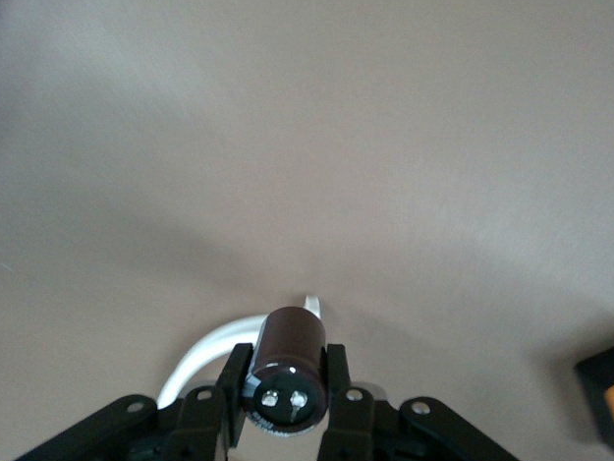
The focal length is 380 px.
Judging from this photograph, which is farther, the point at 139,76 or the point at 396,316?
the point at 396,316

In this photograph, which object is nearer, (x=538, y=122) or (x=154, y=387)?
(x=538, y=122)

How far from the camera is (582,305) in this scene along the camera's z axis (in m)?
0.267

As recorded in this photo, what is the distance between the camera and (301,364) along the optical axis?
0.128m

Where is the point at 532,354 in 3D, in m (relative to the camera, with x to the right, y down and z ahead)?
(0.165, 0.091, 0.272)

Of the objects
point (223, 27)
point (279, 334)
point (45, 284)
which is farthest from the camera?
point (45, 284)

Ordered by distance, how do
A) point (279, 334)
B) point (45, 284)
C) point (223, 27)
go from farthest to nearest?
point (45, 284), point (223, 27), point (279, 334)

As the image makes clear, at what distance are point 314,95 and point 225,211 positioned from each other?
0.310 ft

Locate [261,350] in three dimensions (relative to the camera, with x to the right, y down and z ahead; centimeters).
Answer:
(-1.7, 4.4, 13.9)

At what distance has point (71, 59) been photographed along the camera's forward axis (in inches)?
9.36

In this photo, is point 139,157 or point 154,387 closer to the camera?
point 139,157

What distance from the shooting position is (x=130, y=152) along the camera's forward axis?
24.7 cm

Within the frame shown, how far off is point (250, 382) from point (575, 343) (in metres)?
0.260

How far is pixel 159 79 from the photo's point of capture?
240 mm

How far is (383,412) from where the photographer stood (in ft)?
0.380

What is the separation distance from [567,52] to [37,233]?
365 mm

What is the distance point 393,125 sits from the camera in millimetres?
246

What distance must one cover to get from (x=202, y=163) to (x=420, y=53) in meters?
0.156

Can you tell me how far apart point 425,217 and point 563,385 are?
0.168m

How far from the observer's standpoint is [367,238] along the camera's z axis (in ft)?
0.844

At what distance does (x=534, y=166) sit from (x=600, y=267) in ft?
0.292

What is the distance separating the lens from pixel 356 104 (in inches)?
9.61

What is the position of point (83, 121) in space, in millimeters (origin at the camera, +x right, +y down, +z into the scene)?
(-142, -69, 243)
